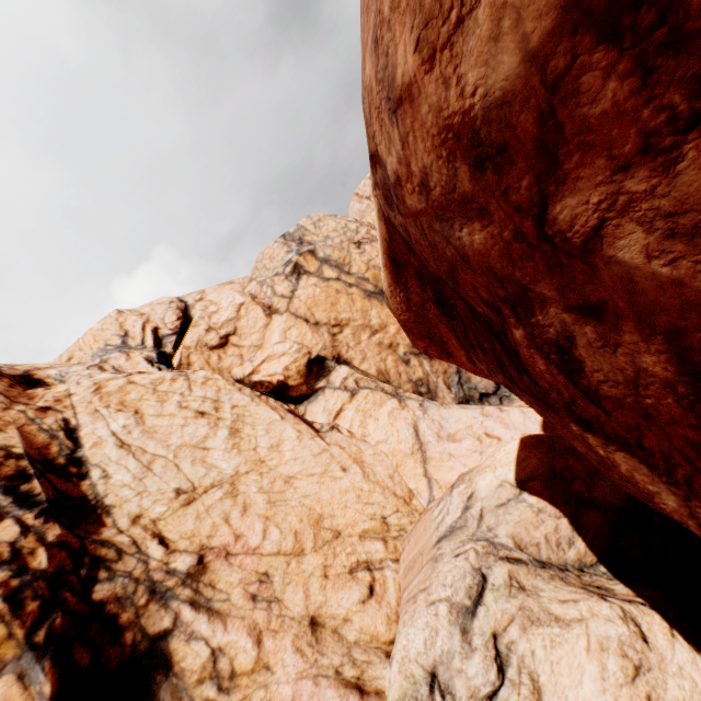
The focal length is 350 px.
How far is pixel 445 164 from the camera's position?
202 centimetres

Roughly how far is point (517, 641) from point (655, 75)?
10487 millimetres

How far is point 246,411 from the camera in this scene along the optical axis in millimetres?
18922

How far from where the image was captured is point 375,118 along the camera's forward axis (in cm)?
260

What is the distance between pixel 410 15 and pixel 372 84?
790mm

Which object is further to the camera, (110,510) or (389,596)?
(110,510)

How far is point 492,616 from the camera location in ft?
26.6

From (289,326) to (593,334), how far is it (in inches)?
835

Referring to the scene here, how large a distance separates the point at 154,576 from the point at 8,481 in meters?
5.87

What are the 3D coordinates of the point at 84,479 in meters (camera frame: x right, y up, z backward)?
(-10.34, -5.01, -13.65)

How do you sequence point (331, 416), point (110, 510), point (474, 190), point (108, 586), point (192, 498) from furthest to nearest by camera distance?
point (331, 416) > point (192, 498) > point (110, 510) > point (108, 586) > point (474, 190)

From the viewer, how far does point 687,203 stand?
1.28 m

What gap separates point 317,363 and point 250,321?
596 cm

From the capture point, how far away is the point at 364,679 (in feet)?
31.6

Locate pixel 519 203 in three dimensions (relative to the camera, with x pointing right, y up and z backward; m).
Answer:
(0.88, 0.77, -1.83)

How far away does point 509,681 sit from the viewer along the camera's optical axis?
7.54 m

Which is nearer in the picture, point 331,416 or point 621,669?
point 621,669

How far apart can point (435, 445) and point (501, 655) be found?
8.94 m

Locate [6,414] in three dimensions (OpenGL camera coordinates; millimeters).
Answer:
(-13775, -2562, -14016)

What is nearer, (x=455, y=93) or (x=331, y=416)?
(x=455, y=93)

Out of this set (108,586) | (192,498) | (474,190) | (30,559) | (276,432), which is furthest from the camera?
(276,432)

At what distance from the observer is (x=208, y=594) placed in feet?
37.3

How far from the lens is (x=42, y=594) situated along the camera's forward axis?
366 inches
